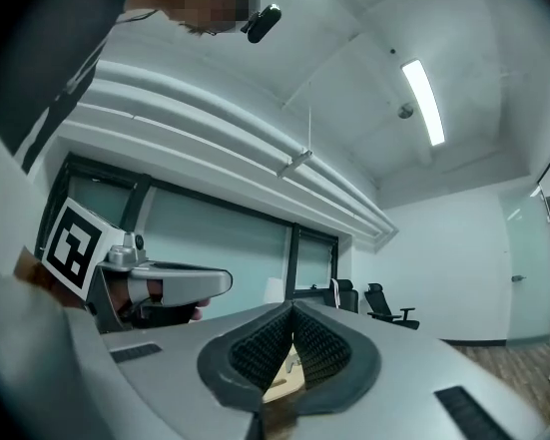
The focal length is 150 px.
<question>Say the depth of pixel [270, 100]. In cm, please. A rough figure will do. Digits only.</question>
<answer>161</answer>
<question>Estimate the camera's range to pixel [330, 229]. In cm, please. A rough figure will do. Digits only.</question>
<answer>201</answer>
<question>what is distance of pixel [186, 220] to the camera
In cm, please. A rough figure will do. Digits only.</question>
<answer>132</answer>
